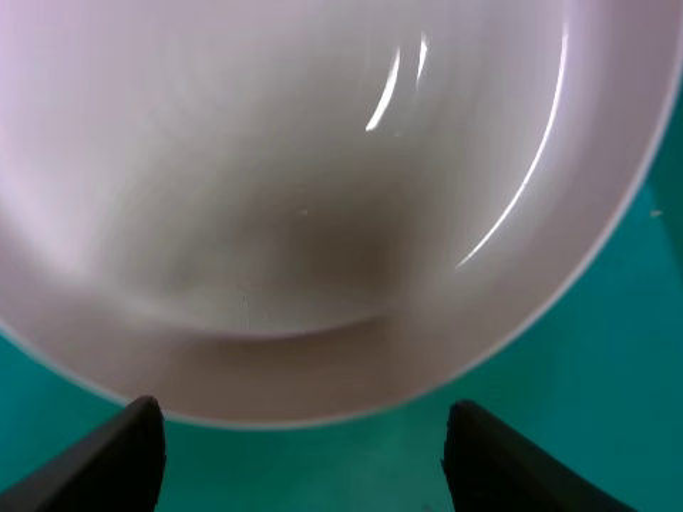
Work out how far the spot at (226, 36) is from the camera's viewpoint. 12.6 cm
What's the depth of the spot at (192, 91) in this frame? 12.8 cm
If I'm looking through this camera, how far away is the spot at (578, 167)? 11.9 cm
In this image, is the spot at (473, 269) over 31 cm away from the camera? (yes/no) no
